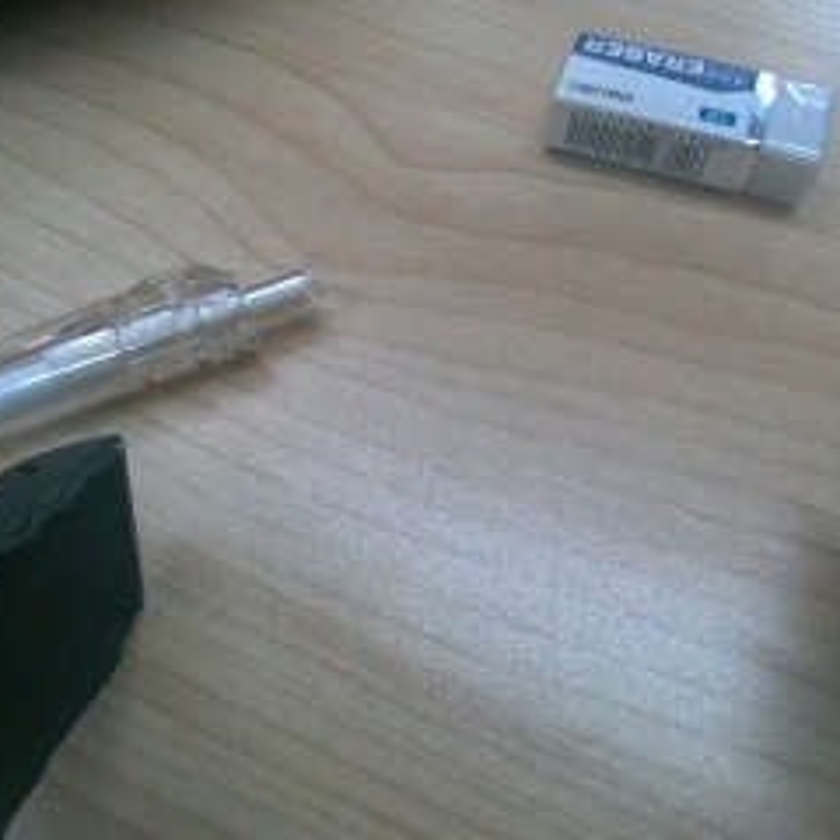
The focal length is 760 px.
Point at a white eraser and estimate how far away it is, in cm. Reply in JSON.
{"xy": [712, 124], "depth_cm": 12.0}
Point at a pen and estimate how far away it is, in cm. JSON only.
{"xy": [183, 323], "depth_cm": 10.5}
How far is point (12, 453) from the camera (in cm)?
10.6
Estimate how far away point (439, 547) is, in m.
0.101
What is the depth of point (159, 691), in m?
0.093
